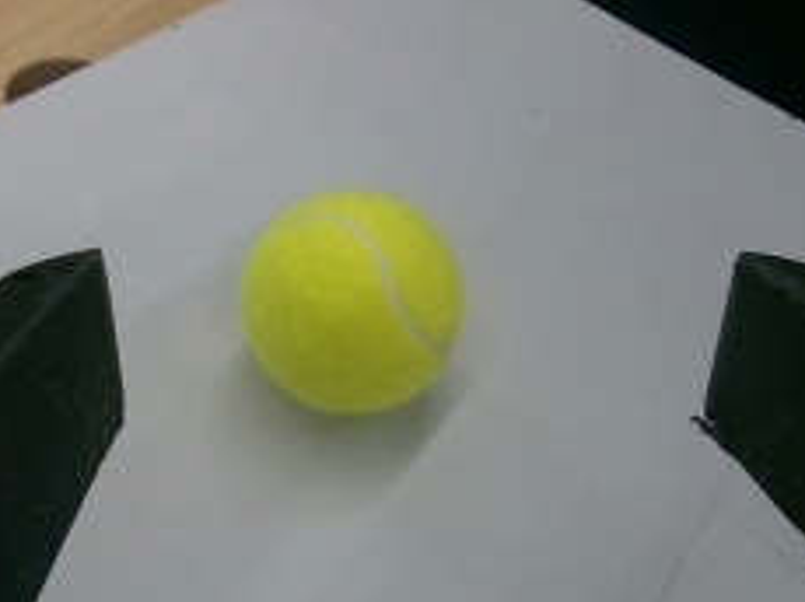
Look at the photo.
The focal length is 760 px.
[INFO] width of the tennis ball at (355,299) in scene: 0.063 m
